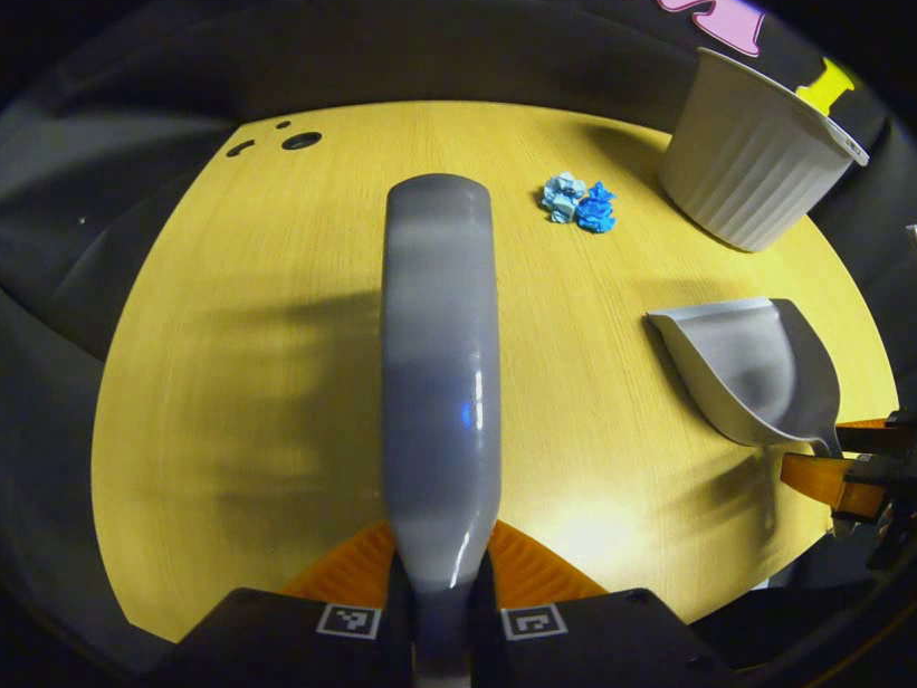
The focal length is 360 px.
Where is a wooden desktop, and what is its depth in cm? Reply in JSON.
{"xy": [231, 394], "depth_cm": 21.4}
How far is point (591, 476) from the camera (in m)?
0.200
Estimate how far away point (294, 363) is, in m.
0.226
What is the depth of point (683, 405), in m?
0.221
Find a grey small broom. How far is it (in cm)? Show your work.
Location: (441, 337)
Edge pixels: (383, 462), (500, 462)
Span in the image = 500 - 383 = 117 px
Real span: about 3.4 cm
Depth = focal length * real span / span in the image = 360 * 3.4 / 117 = 10.5 cm
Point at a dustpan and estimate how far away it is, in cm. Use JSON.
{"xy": [750, 372], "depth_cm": 22.6}
